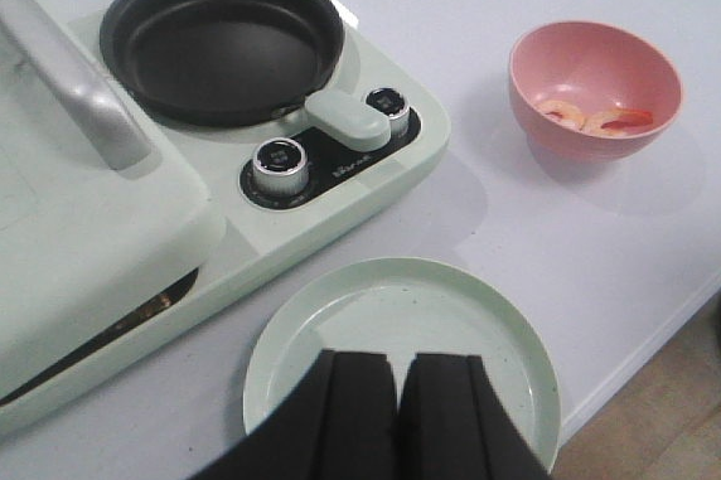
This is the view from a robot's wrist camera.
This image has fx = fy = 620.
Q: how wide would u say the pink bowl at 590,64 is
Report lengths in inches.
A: Just about 5.3 in.
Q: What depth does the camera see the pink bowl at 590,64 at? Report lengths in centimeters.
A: 52.5 cm or so.
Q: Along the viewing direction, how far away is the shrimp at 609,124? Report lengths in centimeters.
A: Its depth is about 51.1 cm.
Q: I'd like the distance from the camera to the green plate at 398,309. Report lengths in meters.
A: The camera is 0.409 m from the green plate at 398,309.
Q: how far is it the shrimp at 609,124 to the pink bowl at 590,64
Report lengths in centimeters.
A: They're about 5.6 cm apart.
